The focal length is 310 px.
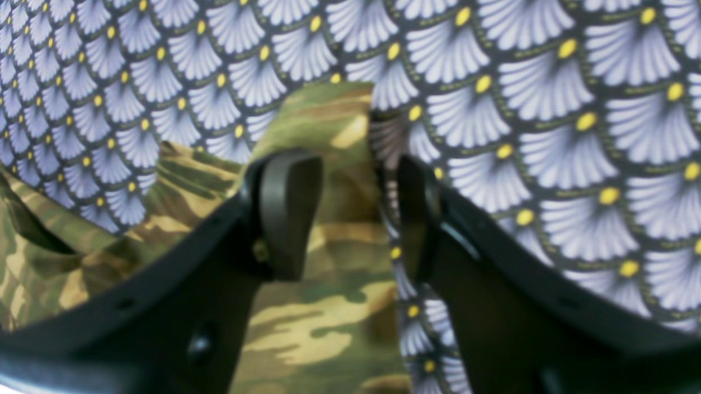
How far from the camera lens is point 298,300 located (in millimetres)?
149

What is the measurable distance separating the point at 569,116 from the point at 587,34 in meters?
0.03

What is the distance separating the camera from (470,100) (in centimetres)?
12.1

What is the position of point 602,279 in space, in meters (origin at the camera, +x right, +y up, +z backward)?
(0.095, -0.031, -0.115)

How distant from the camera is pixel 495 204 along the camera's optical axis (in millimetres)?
123

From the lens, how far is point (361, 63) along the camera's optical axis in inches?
5.22

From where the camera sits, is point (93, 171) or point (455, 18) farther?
point (93, 171)

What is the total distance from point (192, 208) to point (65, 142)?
10.6 centimetres

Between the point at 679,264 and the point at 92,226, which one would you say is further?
the point at 92,226

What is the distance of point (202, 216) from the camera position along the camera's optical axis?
166 mm

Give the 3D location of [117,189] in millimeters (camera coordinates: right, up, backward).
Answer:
(-142, 4, -186)

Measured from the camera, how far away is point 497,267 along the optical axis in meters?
0.06

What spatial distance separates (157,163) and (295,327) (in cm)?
11.6

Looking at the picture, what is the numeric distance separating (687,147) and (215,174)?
195 millimetres

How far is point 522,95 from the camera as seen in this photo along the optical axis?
0.380ft

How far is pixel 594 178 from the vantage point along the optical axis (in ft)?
0.37

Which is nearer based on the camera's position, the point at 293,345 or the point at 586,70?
the point at 586,70

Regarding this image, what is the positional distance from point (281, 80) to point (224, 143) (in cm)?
4.5

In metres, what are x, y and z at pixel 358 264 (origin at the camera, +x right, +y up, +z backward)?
(0.003, -0.031, -0.138)

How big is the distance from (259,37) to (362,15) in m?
0.05

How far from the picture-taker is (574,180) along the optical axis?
11.4 cm
